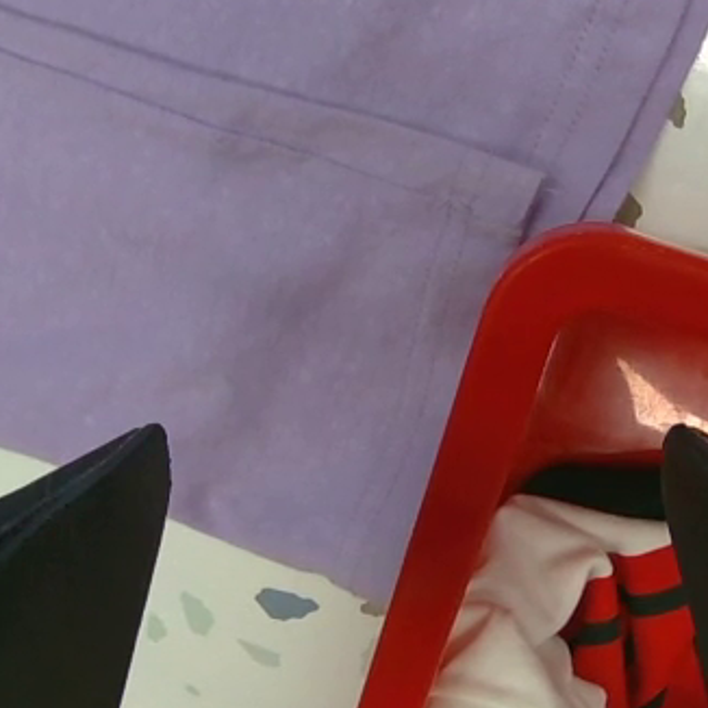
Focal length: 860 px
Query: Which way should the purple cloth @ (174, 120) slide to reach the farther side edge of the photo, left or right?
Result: right
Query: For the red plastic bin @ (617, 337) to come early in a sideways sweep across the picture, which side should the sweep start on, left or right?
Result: right
